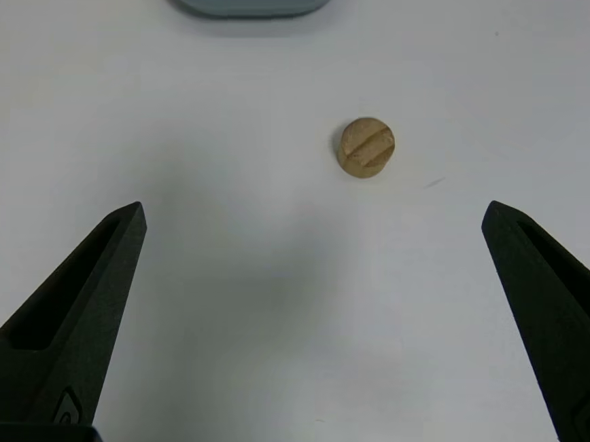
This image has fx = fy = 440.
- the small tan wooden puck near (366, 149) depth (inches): 10.1
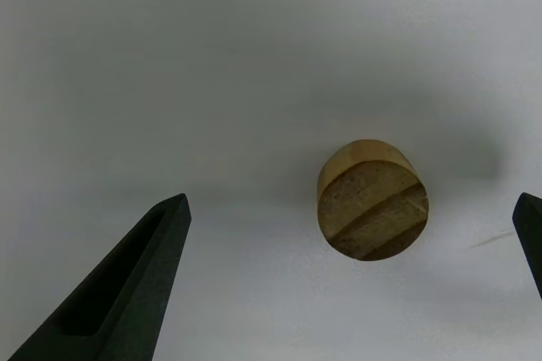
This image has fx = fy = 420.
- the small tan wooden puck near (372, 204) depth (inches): 4.6
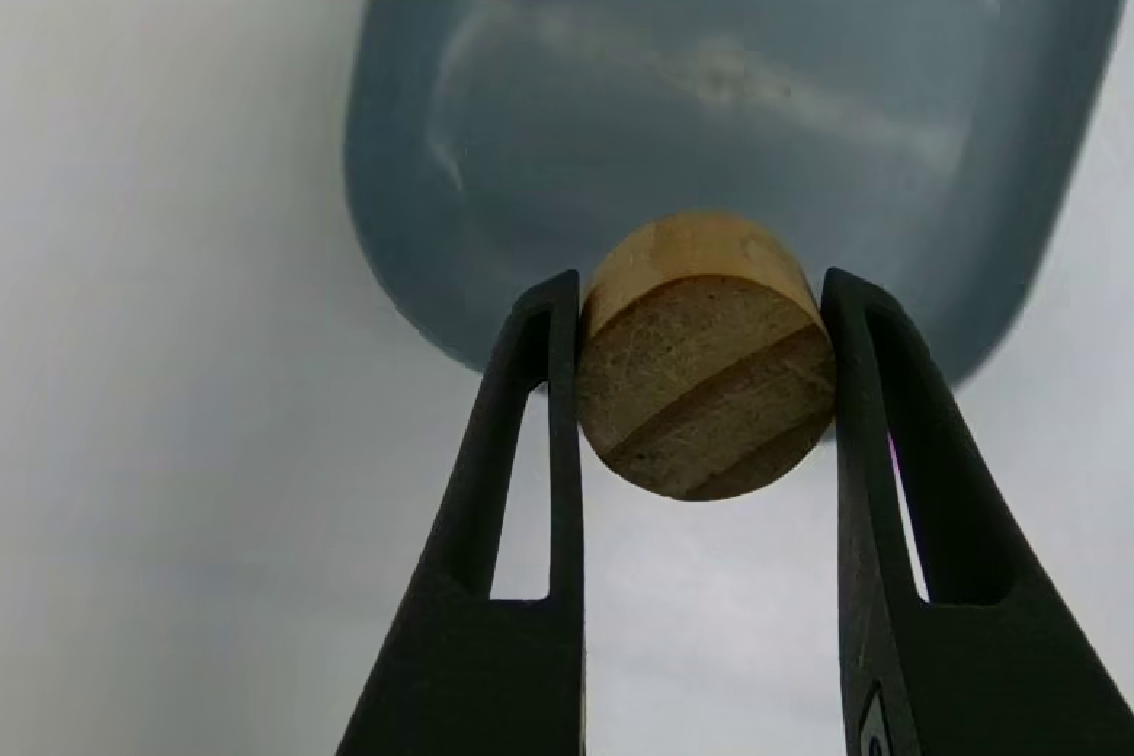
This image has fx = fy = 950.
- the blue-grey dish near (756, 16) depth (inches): 7.6
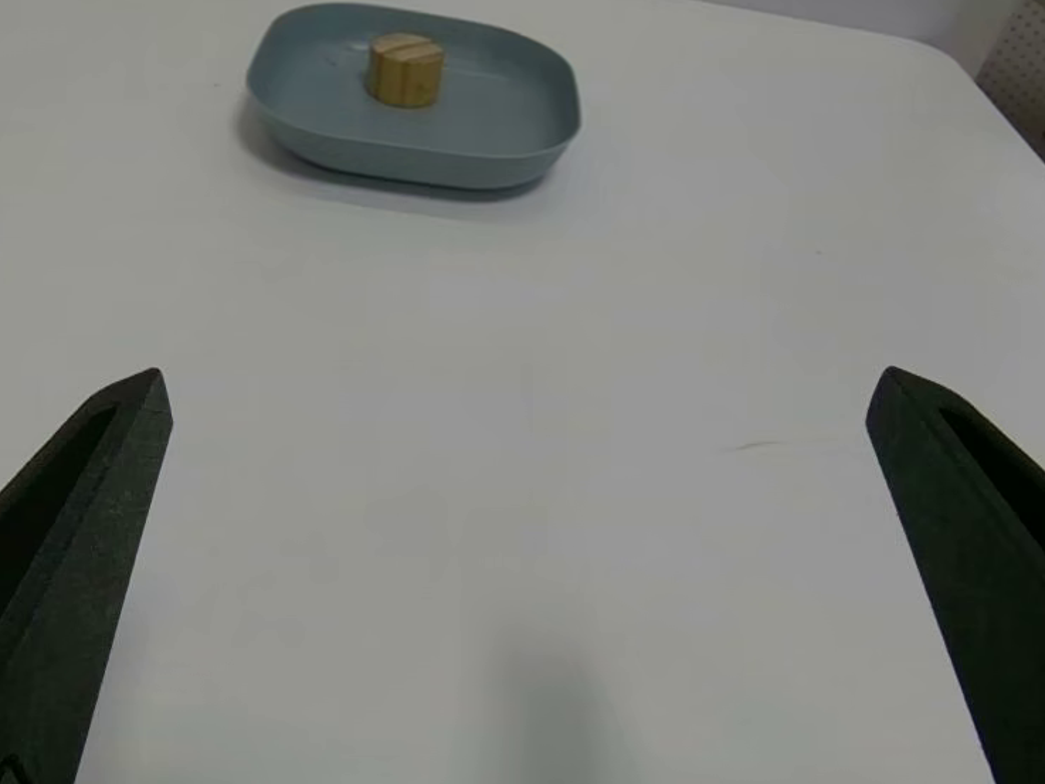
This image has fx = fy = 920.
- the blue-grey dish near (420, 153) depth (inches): 13.2
